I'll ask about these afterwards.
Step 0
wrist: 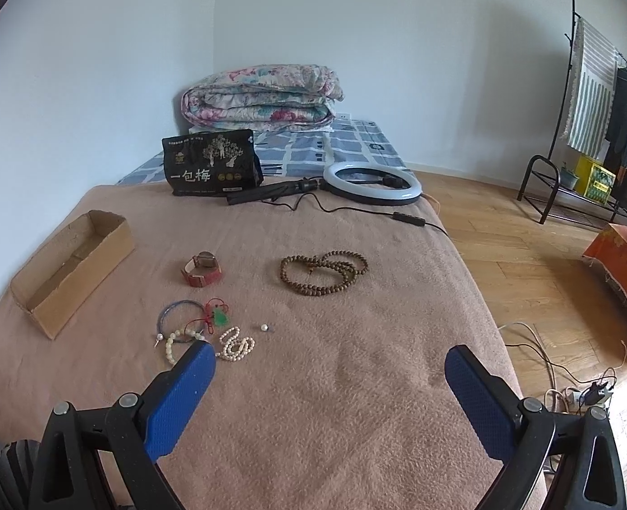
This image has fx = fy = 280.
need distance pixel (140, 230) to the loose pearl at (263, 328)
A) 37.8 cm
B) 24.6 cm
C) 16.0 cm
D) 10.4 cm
A)
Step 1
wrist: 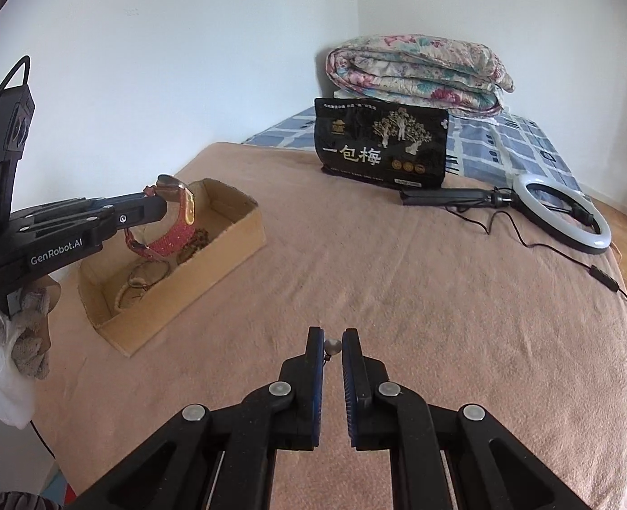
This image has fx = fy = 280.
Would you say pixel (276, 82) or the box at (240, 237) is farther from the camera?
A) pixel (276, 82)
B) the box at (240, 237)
A)
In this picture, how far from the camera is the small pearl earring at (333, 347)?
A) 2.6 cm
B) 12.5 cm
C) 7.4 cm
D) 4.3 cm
B)
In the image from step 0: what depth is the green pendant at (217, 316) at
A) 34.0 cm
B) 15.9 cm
A)
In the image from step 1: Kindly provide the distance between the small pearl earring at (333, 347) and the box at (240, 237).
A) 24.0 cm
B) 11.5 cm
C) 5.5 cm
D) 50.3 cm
A)
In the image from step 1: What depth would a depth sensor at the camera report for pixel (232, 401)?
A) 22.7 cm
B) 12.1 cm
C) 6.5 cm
A)
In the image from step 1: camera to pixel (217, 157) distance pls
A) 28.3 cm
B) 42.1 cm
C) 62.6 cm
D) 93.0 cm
C)
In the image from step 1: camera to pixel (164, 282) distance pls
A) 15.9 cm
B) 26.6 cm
B)
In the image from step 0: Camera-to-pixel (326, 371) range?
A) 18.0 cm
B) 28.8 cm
B)
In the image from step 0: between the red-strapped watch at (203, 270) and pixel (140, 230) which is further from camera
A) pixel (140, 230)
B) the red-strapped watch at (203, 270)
A)
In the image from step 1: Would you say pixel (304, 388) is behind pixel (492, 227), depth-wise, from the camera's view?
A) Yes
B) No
B)
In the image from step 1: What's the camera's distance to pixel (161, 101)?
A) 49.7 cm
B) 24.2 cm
A)
